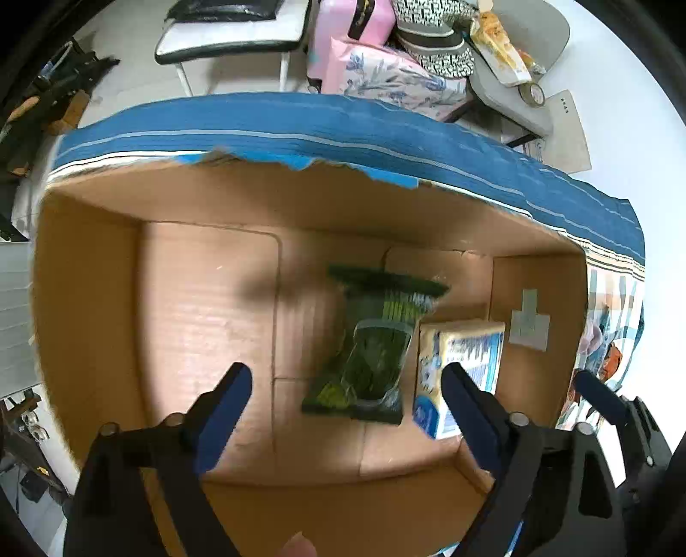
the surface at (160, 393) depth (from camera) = 16 cm
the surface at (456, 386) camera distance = 9 cm
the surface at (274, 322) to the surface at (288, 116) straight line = 16 cm
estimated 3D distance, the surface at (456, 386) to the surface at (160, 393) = 21 cm
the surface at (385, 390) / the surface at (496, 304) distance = 14 cm
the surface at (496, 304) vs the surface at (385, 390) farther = The surface at (496, 304)
